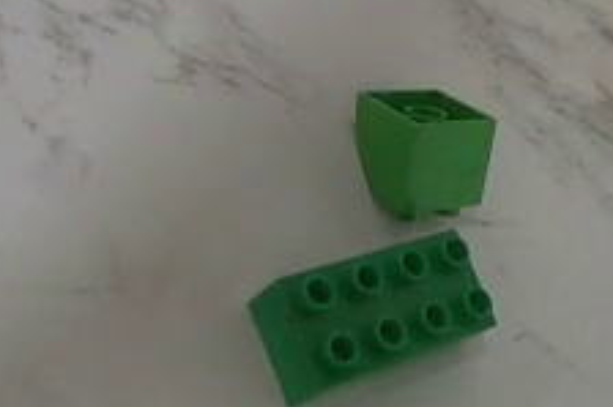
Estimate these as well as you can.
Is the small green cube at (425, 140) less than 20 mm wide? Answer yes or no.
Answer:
no
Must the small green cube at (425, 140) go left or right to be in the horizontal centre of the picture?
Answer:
left
